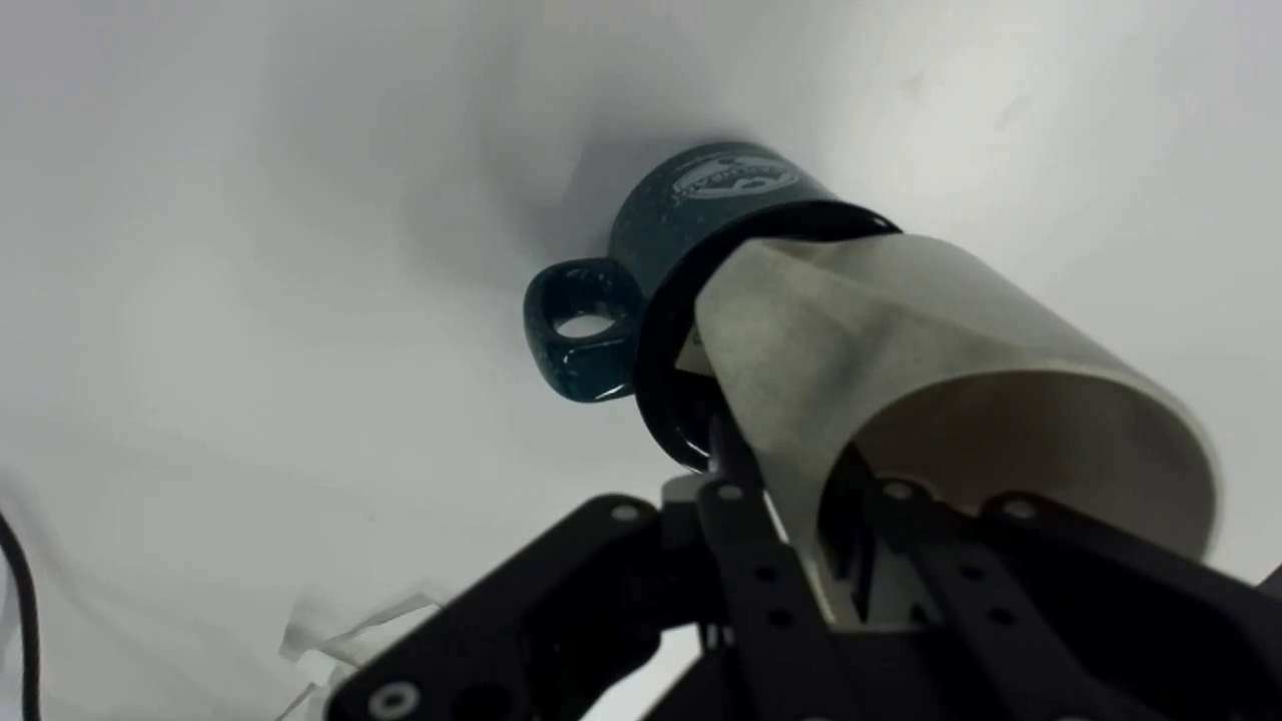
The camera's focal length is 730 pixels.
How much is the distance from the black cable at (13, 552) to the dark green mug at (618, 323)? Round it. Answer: 0.29 meters
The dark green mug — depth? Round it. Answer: 0.25 meters
